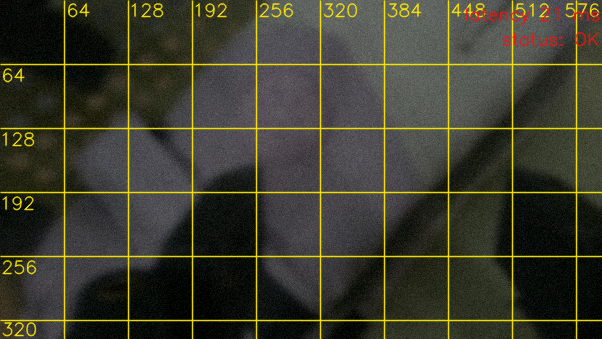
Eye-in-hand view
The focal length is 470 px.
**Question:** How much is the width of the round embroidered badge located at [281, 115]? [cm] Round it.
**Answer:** 3 cm

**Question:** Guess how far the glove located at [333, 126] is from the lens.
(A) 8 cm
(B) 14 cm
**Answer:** B

